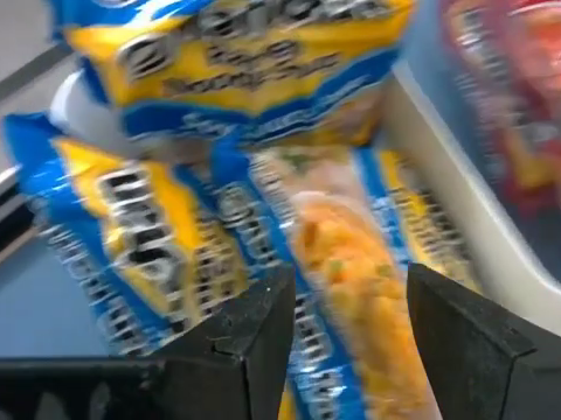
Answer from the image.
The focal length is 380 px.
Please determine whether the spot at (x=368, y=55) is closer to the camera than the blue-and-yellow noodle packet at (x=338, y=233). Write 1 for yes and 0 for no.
0

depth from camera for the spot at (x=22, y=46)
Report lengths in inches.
Roughly 54.6 in

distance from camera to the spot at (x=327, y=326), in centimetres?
Roughly 10.7 cm

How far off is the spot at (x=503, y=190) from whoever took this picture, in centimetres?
Roughly 19.2 cm

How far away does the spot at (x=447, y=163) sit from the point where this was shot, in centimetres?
Roughly 15.2 cm

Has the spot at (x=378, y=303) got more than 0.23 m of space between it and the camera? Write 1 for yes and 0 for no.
0

